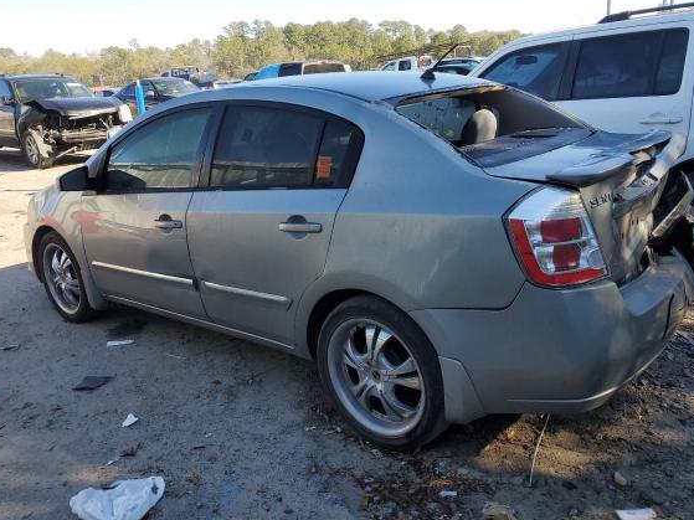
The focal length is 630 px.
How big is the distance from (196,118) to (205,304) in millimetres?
1074

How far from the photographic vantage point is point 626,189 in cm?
262

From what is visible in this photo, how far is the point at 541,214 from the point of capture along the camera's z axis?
229 centimetres

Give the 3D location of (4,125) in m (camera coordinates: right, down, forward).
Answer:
(-7.73, -3.03, 14.56)

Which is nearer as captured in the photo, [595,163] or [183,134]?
[595,163]

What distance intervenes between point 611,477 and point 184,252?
8.06 feet

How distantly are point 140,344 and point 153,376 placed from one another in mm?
550

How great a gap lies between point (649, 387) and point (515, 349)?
131 cm

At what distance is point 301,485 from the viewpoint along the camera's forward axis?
2.74 metres

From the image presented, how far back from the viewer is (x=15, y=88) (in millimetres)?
14305

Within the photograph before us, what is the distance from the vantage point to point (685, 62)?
4823 millimetres

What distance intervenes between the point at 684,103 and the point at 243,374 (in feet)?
12.7

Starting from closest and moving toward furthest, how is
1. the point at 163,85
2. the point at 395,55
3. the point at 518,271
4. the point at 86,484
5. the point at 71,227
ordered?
the point at 518,271
the point at 86,484
the point at 71,227
the point at 163,85
the point at 395,55

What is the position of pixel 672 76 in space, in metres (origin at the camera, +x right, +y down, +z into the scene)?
(2.54, -1.44, 4.89)

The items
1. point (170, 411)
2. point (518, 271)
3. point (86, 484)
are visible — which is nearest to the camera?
point (518, 271)

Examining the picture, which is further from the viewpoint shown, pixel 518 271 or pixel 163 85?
pixel 163 85

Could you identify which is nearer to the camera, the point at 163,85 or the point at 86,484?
the point at 86,484

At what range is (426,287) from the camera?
8.26ft

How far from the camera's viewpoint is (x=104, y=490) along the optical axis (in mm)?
2782

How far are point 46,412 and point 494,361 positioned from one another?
2.56 m

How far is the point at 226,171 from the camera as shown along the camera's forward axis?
3.46 m

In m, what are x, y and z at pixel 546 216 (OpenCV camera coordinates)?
(0.73, -0.16, 2.29)

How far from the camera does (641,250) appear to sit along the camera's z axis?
2775 millimetres
